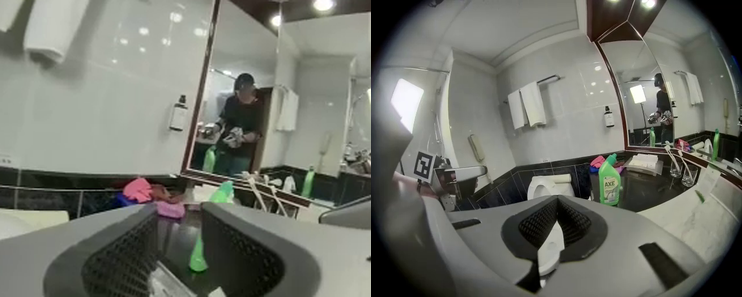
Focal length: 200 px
the bottle at x=197, y=255 z distance from camera (m) ... 0.513
farther from viewpoint the spot at x=102, y=113 vs the spot at x=225, y=72 ... spot at x=225, y=72
farther object (the spot at x=49, y=150 | the spot at x=337, y=173) ... spot at x=337, y=173
estimated 3D distance, the bottle at x=197, y=255 to the spot at x=225, y=72 (m) ... 0.898
depth reading for the spot at x=86, y=47 (m) ... 0.575
the spot at x=47, y=160 z distance from camera (m) ... 0.595
distance camera to the spot at x=25, y=144 (m) ... 0.533
estimated 3D distance, the spot at x=337, y=173 to the spot at x=49, y=150 (m) ... 2.589
